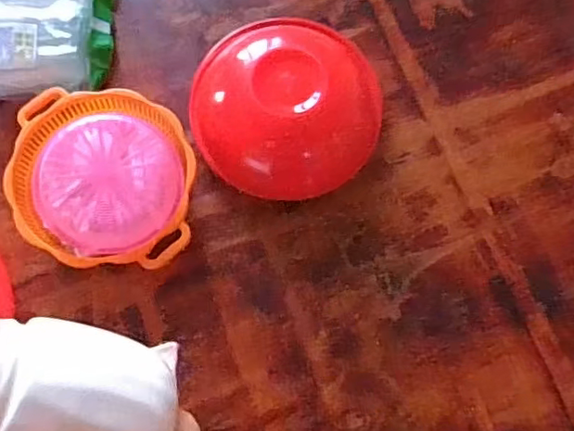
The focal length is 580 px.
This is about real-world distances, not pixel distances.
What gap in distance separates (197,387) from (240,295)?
122 mm

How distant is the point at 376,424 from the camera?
70.7cm

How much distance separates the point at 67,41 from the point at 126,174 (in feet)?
0.732

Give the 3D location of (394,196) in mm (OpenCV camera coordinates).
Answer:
(142, -26, 773)

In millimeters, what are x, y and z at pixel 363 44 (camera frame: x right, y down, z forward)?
(110, -247, 832)

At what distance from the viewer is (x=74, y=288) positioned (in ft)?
2.346

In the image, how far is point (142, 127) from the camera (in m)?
0.677

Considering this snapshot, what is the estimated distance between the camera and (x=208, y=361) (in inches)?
28.16

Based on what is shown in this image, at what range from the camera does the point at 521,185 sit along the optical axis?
0.788m

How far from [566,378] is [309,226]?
36.1 cm

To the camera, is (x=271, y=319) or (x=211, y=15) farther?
(x=211, y=15)

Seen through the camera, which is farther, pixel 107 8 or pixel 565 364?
pixel 107 8

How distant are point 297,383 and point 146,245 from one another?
24.7 centimetres

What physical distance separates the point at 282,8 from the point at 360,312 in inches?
17.64

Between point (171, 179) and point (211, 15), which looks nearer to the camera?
point (171, 179)

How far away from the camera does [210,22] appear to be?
0.830m

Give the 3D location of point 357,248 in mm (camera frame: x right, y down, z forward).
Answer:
(91, 42, 758)

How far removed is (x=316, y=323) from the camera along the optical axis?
0.733 meters

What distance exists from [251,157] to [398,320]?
27.6cm

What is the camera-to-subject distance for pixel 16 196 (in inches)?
26.89

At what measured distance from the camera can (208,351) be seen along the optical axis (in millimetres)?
718
